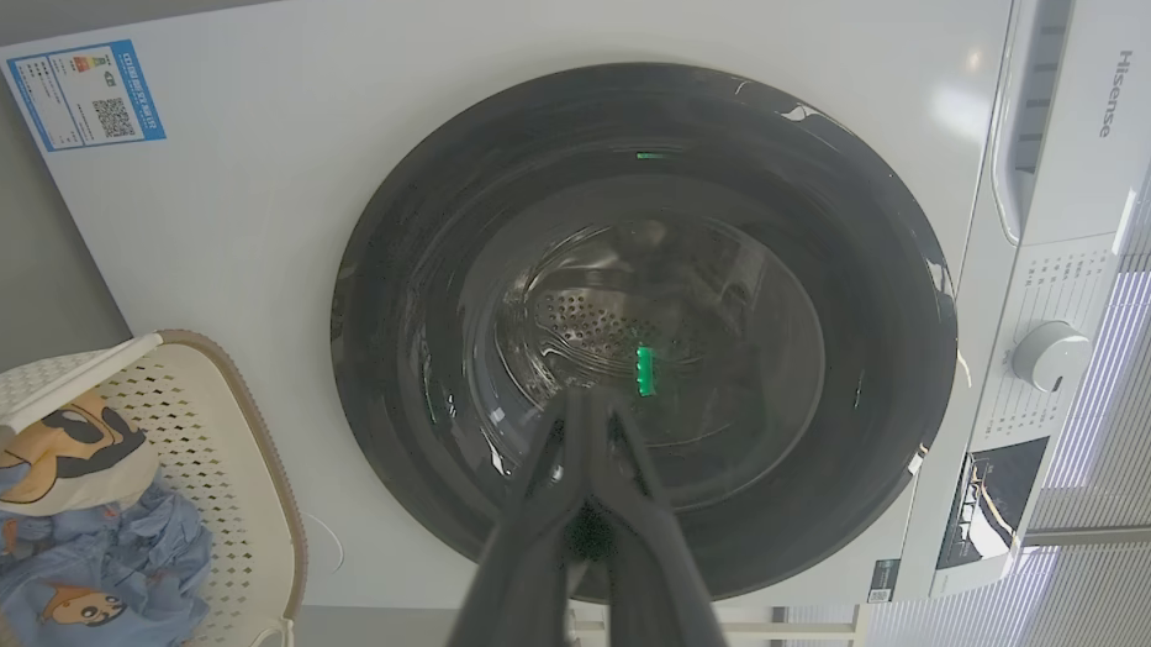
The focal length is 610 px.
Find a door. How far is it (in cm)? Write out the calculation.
Location: (429, 273)
Opposite edges: (338, 274), (949, 371)
Apparent span = sqrt((949 - 338)^2 + (371 - 274)^2) = 619 px
Physical span: about 46.3 cm
Distance = focal length * physical span / apparent span = 610 * 46.3 / 619 = 45.6 cm
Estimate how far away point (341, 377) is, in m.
0.490
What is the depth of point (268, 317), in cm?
50.4
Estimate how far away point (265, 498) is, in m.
0.547
